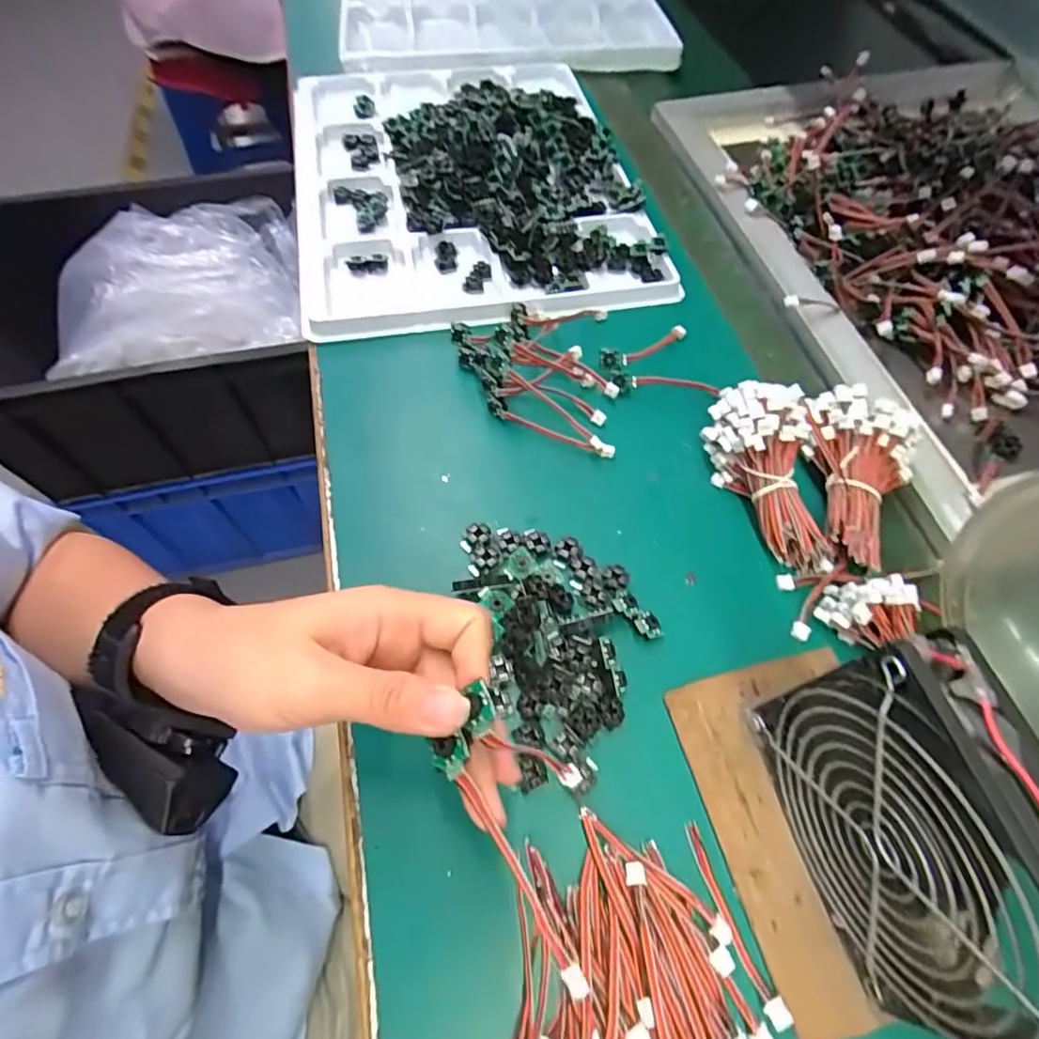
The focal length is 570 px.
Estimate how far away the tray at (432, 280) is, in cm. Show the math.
Edge pixels: (298, 276), (680, 276)
Actual span ≈ 33.3 cm
Span in the image = 680 − 298 = 382 px
Distance from the camera = focal length × actual span / span in the image = 570 × 33.3 / 382 = 49.7 cm
